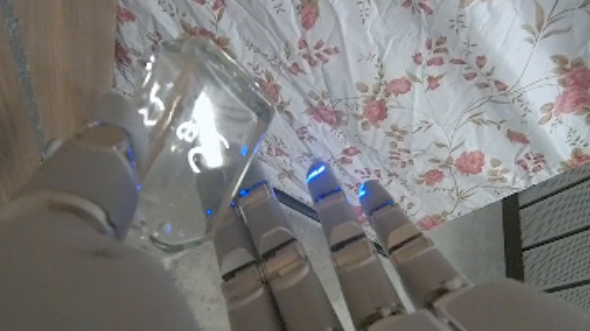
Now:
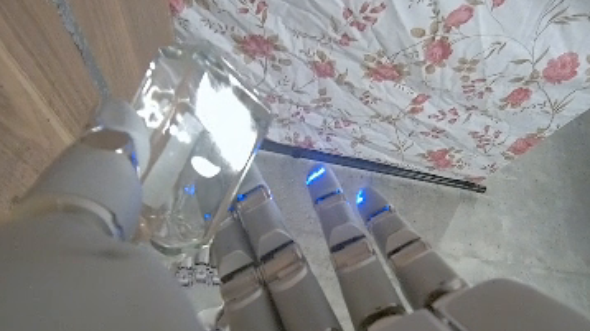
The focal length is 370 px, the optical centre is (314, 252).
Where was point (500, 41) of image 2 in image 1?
[427, 121]
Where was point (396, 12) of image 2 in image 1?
[346, 60]
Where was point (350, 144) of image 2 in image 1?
[277, 174]
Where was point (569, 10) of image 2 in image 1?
[484, 115]
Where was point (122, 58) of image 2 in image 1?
out of view
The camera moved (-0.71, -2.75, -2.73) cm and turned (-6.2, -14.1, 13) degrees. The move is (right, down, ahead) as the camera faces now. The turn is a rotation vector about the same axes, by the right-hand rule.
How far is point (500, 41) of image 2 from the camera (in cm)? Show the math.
In image 1: (427, 121)
Lens distortion: small, but non-square pixels can throw off triangulation
Depth ≈ 61.3 cm
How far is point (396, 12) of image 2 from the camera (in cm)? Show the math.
In image 1: (346, 60)
Lens distortion: small, but non-square pixels can throw off triangulation
Depth ≈ 57.5 cm
